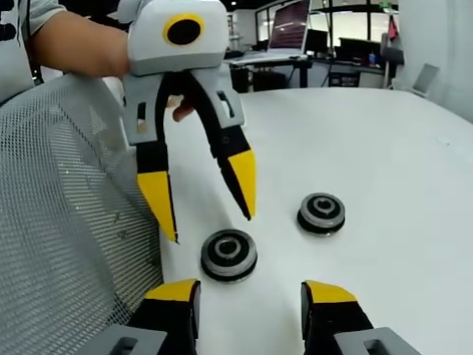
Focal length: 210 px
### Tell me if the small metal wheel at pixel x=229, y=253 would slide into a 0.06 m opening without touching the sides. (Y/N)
Y

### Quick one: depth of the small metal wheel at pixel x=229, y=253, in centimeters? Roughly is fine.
15

